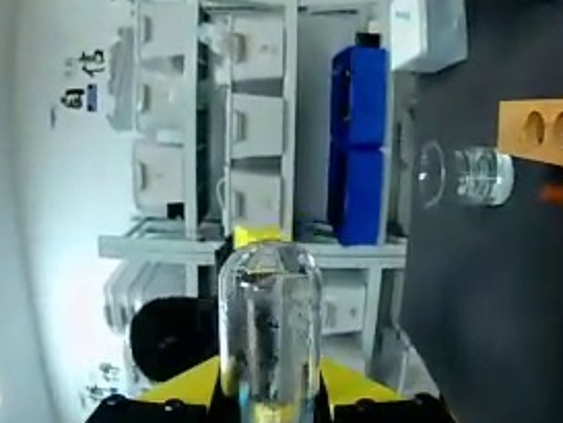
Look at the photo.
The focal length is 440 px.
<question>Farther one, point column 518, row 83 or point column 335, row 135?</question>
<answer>point column 335, row 135</answer>
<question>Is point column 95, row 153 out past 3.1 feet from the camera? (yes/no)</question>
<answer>yes</answer>
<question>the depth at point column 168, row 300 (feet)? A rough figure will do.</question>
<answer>1</answer>
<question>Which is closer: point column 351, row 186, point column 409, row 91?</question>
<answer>point column 351, row 186</answer>
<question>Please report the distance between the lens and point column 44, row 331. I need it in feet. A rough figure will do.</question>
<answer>9</answer>
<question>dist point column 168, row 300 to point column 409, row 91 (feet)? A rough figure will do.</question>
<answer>7</answer>
